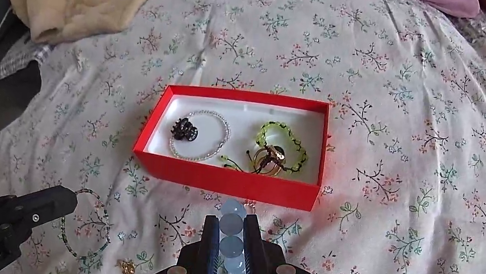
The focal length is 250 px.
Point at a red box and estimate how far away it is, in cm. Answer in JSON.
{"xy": [228, 180], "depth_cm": 22.7}
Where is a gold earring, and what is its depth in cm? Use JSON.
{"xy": [127, 267], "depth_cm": 23.0}
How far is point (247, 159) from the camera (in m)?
0.239
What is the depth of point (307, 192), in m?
0.204
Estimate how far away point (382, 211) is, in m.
0.213
